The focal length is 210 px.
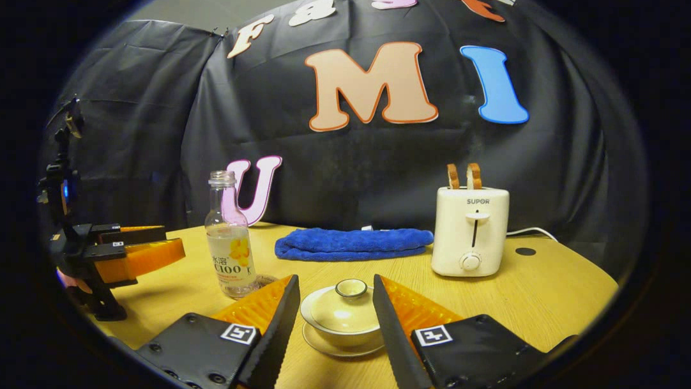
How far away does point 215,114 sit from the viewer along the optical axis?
0.86 meters

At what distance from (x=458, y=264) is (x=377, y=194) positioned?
15.52 inches

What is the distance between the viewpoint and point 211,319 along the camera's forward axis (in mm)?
61

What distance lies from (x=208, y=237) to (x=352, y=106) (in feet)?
1.88

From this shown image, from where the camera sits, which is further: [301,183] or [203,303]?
[301,183]

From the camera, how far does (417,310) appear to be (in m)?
0.09

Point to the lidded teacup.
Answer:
(343, 317)

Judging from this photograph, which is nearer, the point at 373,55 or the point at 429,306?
the point at 429,306

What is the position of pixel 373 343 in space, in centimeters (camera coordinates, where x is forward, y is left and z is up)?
(14.9, -2.8, -16.7)

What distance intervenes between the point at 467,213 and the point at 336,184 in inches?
18.35

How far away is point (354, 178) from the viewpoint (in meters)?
0.66

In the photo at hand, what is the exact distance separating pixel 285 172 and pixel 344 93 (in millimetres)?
388

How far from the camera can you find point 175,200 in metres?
0.91

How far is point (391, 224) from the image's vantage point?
65.0 cm

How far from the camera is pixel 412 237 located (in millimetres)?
461

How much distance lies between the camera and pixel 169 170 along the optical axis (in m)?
0.86

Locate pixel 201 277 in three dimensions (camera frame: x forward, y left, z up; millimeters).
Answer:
(297, 282, -187)

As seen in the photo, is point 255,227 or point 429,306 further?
point 255,227
